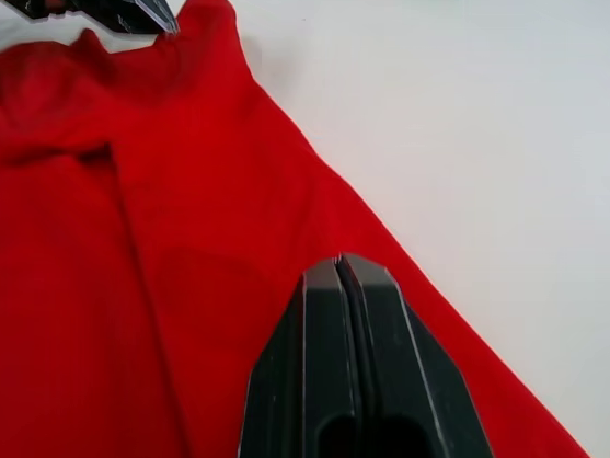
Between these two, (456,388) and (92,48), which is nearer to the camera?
(456,388)

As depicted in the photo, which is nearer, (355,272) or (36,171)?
(355,272)

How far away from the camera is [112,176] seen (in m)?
0.173

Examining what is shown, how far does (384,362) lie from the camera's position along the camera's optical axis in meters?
0.061

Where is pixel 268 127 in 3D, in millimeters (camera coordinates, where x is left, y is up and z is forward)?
(16, 44, 187)

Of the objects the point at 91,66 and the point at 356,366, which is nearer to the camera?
the point at 356,366

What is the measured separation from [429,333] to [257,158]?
12.0cm

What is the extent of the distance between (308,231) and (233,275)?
28 mm

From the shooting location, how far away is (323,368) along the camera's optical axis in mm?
61

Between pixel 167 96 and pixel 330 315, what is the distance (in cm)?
16.3

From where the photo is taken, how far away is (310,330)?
0.218ft

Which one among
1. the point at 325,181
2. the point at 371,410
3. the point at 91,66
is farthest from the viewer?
the point at 91,66

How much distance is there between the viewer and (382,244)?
136mm

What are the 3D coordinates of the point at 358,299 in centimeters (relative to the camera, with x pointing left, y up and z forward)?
(-0.9, -1.2, 7.1)

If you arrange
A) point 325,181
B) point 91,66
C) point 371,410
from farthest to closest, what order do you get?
1. point 91,66
2. point 325,181
3. point 371,410

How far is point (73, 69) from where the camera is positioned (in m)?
0.219

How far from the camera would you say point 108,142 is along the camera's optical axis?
0.602 feet

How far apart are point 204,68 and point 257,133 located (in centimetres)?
5.3

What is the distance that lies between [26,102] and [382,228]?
17.5cm

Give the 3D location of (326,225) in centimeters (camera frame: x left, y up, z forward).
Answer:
(-0.7, 0.1, 13.8)

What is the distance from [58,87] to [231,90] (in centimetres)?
8.8

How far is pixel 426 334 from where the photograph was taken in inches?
2.58

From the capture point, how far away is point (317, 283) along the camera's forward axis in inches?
3.02
